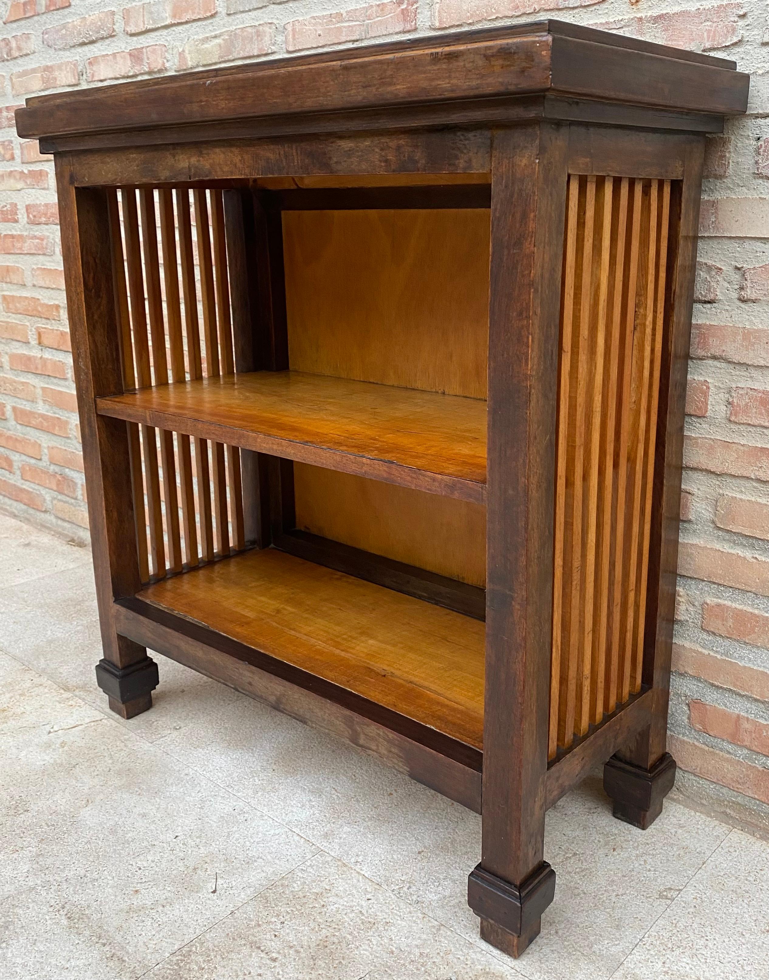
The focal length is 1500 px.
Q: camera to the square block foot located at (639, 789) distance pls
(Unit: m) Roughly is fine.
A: 1.8 m
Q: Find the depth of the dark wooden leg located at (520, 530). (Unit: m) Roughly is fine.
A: 1.5 m
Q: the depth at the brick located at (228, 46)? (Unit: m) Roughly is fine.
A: 2.1 m
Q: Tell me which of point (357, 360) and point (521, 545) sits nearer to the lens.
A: point (521, 545)
